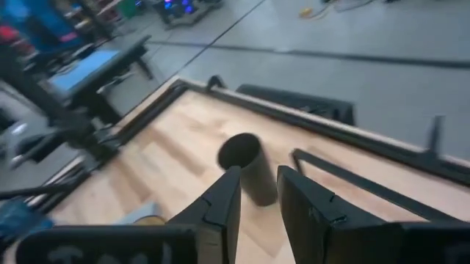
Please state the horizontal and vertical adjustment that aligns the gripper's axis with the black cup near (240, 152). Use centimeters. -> 0.2 centimeters left; 12.5 centimeters down
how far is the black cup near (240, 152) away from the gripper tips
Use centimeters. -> roughly 31.3 centimeters
